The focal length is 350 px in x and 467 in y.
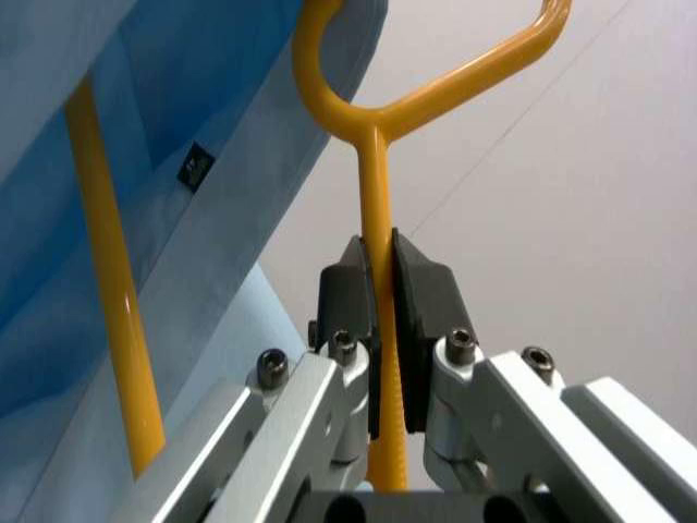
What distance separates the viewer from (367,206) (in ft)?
0.44

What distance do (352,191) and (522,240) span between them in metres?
0.31

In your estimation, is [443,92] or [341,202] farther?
[341,202]

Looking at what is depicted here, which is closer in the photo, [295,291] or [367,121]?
[367,121]

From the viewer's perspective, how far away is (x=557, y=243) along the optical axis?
603mm

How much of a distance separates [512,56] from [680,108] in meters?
0.69

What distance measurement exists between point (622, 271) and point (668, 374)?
13.0 cm

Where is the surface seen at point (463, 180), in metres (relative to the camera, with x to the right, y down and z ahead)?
(0.214, -0.112, 0.645)

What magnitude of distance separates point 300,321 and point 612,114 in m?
0.62

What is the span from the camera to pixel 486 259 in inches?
24.21

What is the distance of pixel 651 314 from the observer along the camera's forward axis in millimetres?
561

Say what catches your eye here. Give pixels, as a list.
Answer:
- hanger [376, 207]
- shirt [131, 132]

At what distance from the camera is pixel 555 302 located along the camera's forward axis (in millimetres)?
586

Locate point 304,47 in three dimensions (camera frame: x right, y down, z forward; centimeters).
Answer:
(-1.7, -6.4, 14.2)

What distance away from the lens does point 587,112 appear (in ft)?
2.05

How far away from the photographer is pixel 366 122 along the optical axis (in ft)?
0.45

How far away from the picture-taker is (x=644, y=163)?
23.63 inches
